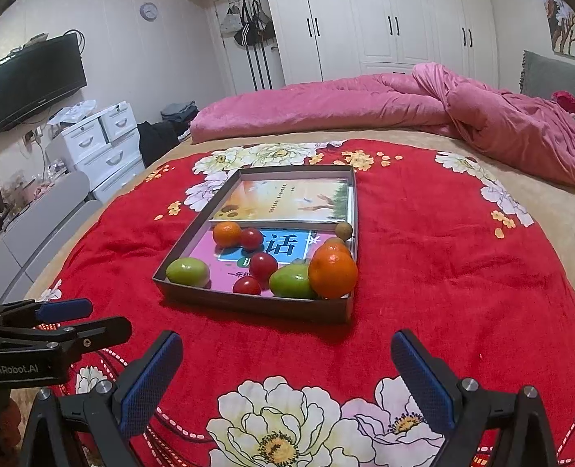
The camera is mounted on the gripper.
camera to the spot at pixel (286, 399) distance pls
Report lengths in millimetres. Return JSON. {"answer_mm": 173}
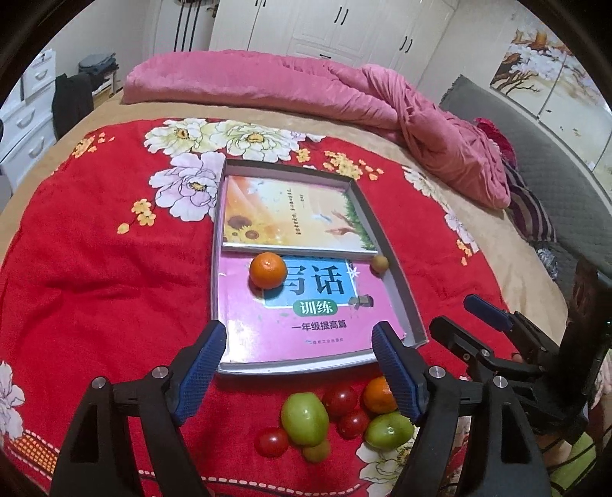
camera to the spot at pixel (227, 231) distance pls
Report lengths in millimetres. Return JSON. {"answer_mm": 267}
